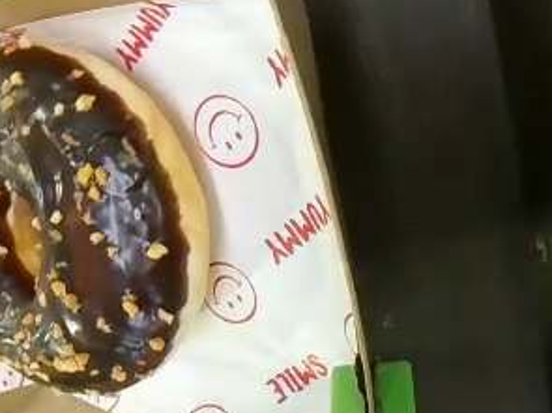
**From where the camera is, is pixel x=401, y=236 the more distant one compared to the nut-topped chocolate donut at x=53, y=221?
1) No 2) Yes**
2)

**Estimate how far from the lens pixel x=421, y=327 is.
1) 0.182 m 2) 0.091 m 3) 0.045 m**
1)

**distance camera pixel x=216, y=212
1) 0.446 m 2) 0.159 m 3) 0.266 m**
2)

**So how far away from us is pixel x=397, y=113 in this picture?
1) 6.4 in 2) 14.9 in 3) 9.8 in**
1)

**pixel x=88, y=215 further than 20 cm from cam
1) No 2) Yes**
1)

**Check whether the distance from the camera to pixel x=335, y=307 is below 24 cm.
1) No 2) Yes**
2)

